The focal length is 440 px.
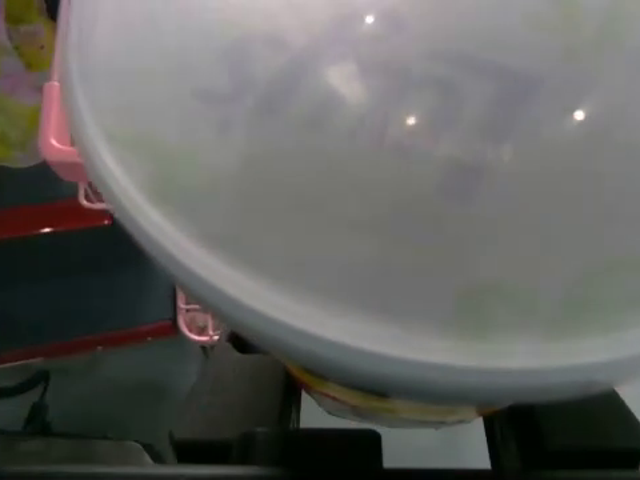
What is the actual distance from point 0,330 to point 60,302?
0.366 ft

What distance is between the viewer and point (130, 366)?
3.185 ft

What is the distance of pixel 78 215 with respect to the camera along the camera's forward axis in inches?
22.35

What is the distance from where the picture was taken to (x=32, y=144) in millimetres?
546

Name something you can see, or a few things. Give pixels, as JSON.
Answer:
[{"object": "blue chip can", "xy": [415, 187]}]

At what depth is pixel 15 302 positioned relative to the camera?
0.894 meters

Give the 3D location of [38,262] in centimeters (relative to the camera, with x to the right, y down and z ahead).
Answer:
(-57.7, 4.5, 92.3)

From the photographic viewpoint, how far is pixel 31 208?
556 mm

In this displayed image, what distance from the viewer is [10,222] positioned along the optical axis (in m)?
0.558

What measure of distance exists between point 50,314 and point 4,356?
0.108 meters

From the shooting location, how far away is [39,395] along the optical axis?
932 mm

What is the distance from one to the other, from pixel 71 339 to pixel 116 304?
10.2cm

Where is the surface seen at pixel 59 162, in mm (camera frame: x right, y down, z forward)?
(-191, -57, 329)

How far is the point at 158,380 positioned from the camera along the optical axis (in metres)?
0.968
